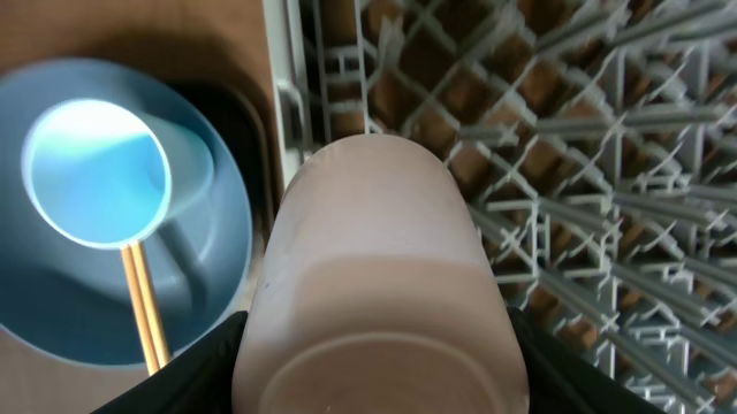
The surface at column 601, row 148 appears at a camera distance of 25.4 cm.
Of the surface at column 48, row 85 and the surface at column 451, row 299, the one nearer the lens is the surface at column 451, row 299.
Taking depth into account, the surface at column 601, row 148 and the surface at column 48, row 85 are 36.5 cm apart.
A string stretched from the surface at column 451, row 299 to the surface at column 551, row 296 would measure 25.8 cm.
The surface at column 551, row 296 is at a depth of 28.8 cm.
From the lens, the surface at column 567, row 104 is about 25.1 cm away.
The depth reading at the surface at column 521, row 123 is 26.0 cm.
